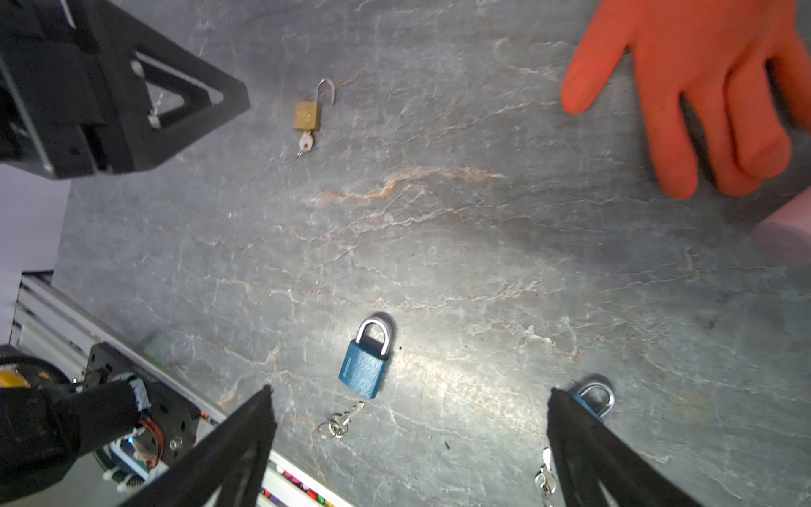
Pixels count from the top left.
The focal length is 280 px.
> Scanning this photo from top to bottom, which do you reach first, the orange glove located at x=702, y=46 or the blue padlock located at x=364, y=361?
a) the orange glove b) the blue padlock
a
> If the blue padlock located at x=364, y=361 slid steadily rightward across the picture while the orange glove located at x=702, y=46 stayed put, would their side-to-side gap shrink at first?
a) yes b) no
a
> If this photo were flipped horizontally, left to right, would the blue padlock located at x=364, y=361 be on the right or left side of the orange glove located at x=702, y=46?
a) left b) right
b
